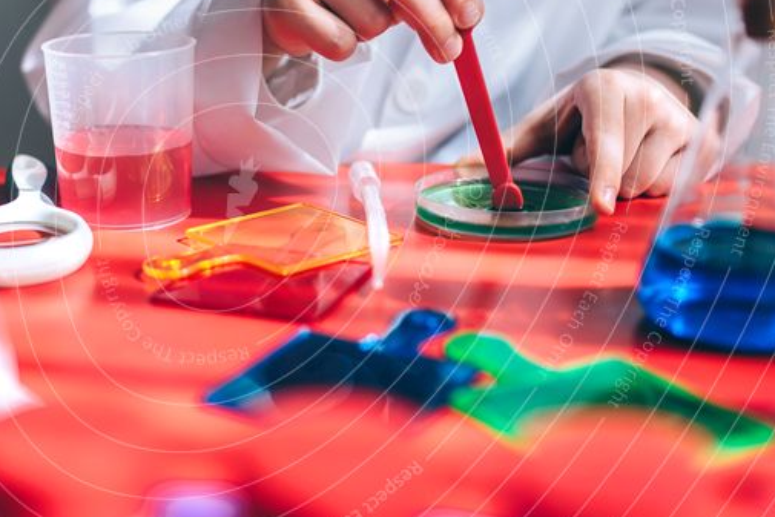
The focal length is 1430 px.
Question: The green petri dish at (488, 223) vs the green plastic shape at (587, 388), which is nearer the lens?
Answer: green plastic shape

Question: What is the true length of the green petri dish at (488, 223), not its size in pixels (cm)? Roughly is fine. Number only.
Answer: 8

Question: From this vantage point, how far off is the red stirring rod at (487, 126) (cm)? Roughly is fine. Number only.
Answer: 69

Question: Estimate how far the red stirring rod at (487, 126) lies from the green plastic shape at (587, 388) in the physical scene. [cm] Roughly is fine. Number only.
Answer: 18

